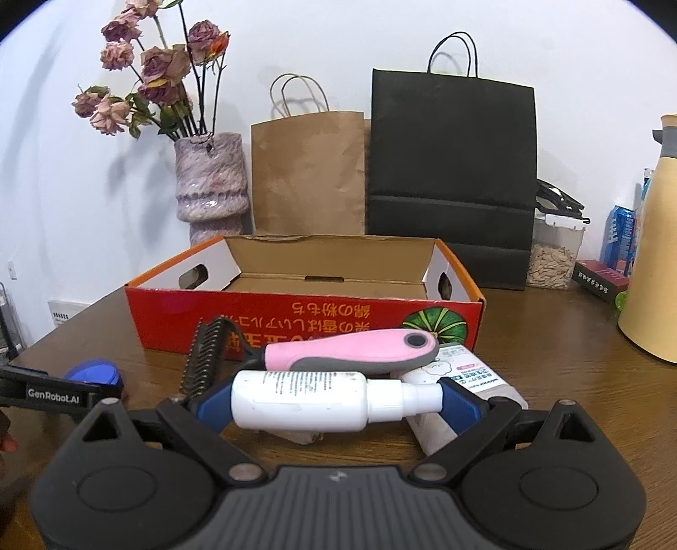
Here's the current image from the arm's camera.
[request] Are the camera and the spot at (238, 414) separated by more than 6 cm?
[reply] Yes
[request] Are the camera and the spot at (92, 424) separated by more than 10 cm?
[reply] No
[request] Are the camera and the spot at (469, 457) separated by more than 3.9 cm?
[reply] Yes
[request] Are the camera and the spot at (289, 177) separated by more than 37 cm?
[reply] Yes
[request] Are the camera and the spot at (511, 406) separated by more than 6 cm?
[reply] Yes
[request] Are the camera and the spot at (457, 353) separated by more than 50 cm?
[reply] No
